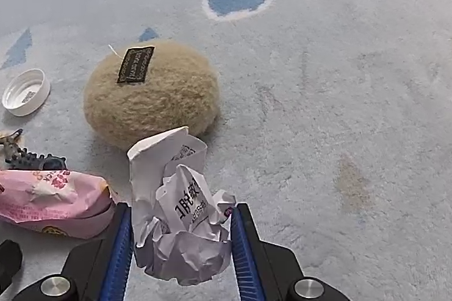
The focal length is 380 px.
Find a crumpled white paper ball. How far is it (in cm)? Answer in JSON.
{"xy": [179, 222], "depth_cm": 11.4}
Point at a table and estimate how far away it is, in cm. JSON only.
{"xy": [393, 8], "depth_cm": 22.0}
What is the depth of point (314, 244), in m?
0.155
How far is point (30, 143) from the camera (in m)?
0.245
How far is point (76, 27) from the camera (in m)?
0.312
